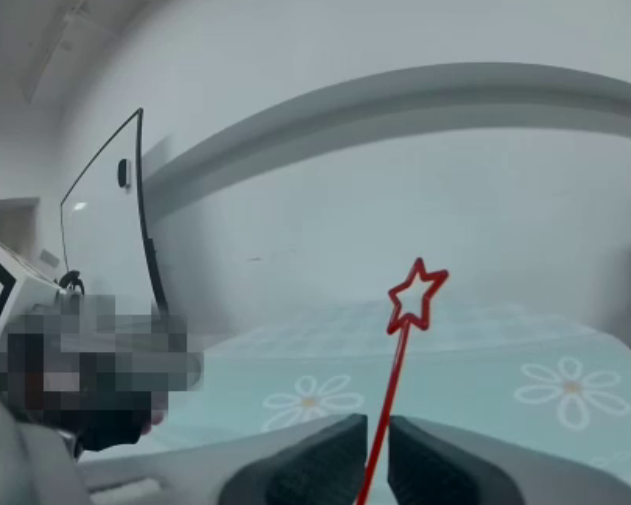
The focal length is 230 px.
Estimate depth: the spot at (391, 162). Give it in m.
about 0.800 m

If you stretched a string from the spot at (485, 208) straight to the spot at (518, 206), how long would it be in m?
about 0.122 m

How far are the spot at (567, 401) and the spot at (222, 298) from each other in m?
about 1.278 m

